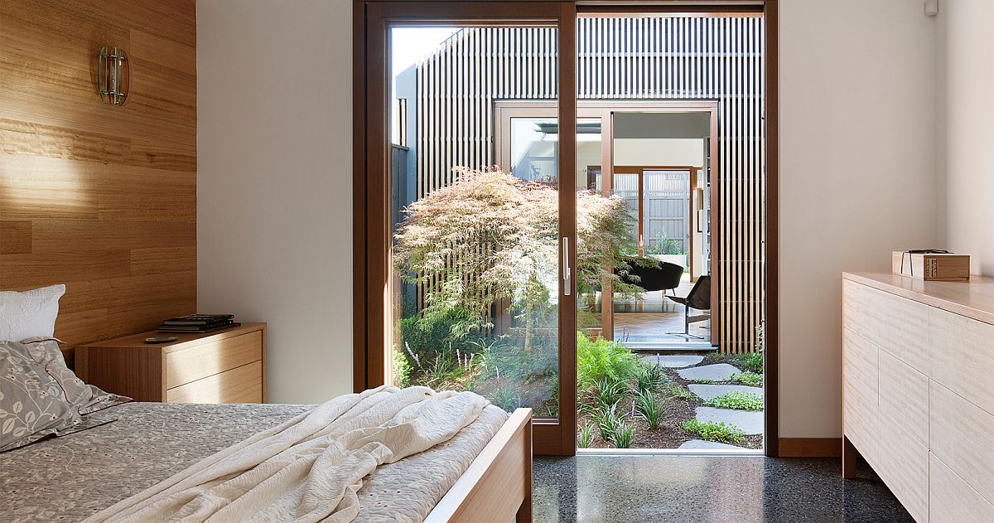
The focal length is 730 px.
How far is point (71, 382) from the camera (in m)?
2.424
